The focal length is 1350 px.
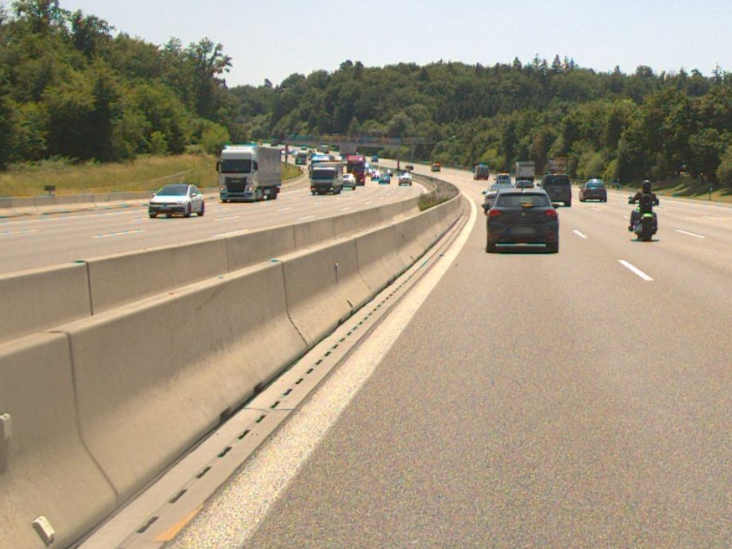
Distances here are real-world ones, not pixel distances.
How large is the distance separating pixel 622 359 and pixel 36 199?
6271cm

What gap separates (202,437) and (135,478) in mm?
1457

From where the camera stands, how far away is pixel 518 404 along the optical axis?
948cm

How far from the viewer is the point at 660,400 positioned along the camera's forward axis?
379 inches

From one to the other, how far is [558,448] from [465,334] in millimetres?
5952

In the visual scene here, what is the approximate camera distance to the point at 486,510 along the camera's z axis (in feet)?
21.1

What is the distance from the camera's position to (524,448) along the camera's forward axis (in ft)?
26.1

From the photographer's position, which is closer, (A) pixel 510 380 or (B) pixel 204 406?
(B) pixel 204 406

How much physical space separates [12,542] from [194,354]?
11.5 feet

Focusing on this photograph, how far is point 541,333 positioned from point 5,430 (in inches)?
357

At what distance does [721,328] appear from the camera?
14458 mm

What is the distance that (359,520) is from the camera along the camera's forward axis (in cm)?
623

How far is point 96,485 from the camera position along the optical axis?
6462 mm

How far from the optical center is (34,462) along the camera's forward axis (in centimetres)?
593

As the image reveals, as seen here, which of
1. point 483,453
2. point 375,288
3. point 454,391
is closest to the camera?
point 483,453

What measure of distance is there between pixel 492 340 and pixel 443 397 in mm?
3678

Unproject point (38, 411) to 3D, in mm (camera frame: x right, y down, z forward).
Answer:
(-1387, 552, 6084)

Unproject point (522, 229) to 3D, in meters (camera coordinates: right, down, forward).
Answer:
(3.41, -0.92, 29.34)

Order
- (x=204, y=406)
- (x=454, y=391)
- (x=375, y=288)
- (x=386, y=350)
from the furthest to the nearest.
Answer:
1. (x=375, y=288)
2. (x=386, y=350)
3. (x=454, y=391)
4. (x=204, y=406)

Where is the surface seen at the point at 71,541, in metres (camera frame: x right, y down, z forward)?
(-1.20, 1.05, 5.89)

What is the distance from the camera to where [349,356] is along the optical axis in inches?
482

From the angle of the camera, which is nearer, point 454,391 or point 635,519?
point 635,519

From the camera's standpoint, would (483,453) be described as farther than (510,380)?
No
